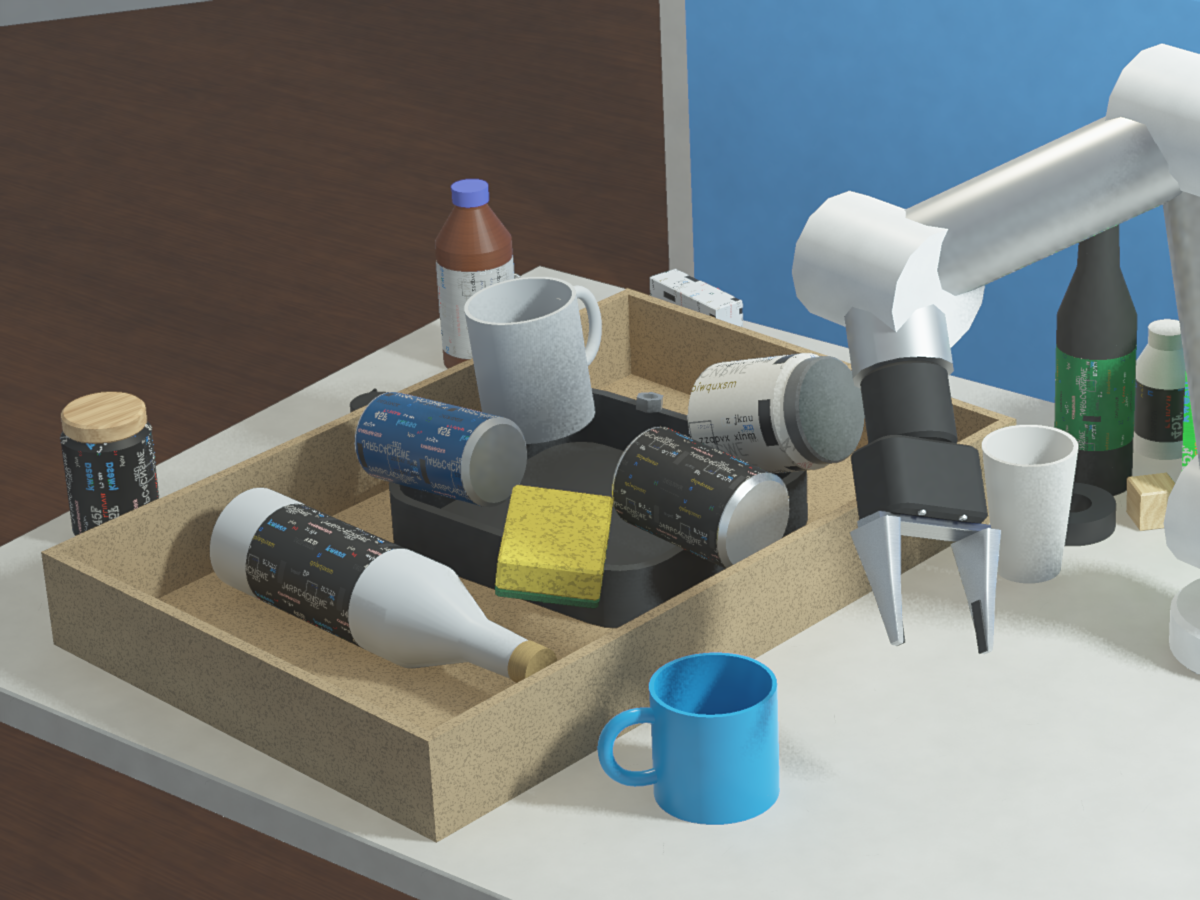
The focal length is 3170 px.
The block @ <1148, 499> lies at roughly 2.3m from the camera.
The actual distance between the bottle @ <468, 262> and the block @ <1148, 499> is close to 0.6m.
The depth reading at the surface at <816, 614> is 2.2m.
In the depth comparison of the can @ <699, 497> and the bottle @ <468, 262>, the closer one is the can.
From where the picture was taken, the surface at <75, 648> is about 2.3m away.
